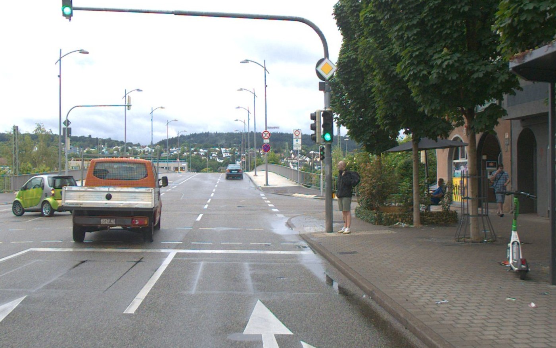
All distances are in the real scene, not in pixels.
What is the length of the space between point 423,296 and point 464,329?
62.4 inches

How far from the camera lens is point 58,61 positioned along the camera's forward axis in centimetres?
4001

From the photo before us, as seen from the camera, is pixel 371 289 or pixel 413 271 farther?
pixel 413 271

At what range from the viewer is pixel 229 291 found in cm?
867

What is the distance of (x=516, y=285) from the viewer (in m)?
8.53

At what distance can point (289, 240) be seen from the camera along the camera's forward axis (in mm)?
15807

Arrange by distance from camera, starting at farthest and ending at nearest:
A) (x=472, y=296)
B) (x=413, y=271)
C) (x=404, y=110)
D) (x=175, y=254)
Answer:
(x=404, y=110) > (x=175, y=254) > (x=413, y=271) > (x=472, y=296)

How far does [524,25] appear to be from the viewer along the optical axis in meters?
9.33

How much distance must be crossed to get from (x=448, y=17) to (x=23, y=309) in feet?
32.3

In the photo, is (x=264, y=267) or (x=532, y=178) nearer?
(x=264, y=267)

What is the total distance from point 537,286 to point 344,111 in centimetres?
1489

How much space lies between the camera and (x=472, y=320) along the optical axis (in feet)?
21.8

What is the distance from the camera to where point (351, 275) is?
33.2 feet

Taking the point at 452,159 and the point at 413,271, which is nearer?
the point at 413,271

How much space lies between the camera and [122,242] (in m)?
14.9

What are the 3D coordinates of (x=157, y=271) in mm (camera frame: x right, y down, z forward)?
(-1976, 1519, 10442)

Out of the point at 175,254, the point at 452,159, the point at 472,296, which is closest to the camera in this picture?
the point at 472,296

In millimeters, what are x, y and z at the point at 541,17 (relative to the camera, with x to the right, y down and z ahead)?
(3705, -2105, 9218)

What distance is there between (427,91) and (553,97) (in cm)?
393

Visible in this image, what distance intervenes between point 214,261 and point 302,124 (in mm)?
34805

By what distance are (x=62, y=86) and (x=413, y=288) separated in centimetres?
3606

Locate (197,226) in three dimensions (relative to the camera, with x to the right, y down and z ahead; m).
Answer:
(-2.47, 1.53, 19.64)

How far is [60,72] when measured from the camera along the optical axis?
40180mm
